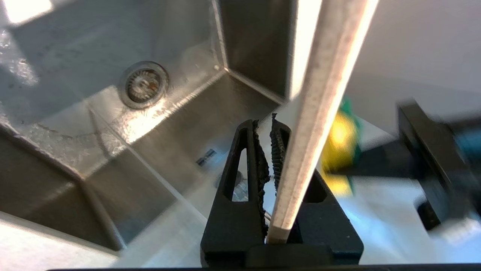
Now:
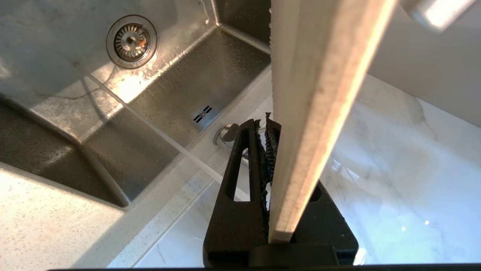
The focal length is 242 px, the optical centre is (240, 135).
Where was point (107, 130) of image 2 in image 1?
[110, 168]
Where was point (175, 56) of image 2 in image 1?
[183, 97]
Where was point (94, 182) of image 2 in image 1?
[90, 223]
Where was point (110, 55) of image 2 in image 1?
[120, 97]
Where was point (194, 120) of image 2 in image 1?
[197, 163]
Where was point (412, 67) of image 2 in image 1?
hidden
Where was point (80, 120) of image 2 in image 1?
[84, 157]
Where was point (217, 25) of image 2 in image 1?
[226, 70]
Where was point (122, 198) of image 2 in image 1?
[117, 241]
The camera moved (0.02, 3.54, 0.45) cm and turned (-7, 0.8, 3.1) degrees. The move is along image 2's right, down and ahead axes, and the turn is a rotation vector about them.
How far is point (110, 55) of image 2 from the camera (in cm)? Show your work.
Same point in image 1: (120, 97)
Lens distortion: small
Without the rotation = (120, 97) rotated by (7, -0.8, -3.1) degrees = (110, 73)
Disparity in y = 73 - 55 = 18 px
Pixels from centre = 73 - 135 = -62 px
Depth = (focal length × move down - pixels from centre × move ahead) / disparity = (242 × 3.54 - (-62) × 0.45) / 18 = (856.68 - (-27.9)) / 18 = 884.58 / 18 = 49.1 cm
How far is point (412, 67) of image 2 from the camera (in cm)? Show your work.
Same point in image 1: hidden, so can't triangulate
Estimated depth ≈ 59.6 cm
